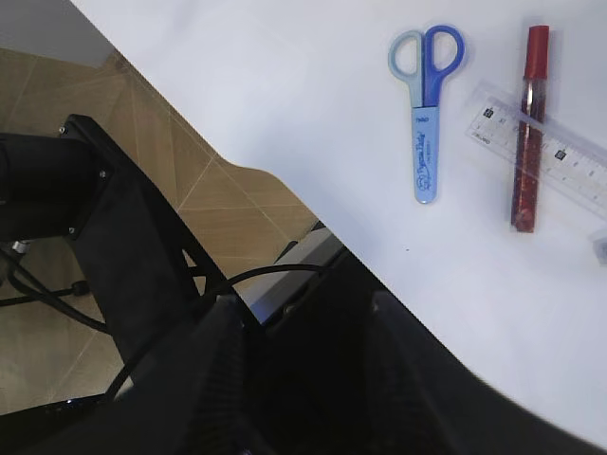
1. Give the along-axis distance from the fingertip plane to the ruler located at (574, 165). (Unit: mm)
around 164 mm
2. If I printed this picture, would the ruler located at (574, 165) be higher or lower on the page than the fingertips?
higher
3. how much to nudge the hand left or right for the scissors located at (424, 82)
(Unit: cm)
right 9.1 cm
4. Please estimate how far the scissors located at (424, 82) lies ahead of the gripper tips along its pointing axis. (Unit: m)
around 0.234 m
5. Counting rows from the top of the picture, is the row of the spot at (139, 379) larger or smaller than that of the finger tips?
larger
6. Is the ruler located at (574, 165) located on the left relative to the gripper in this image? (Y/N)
N
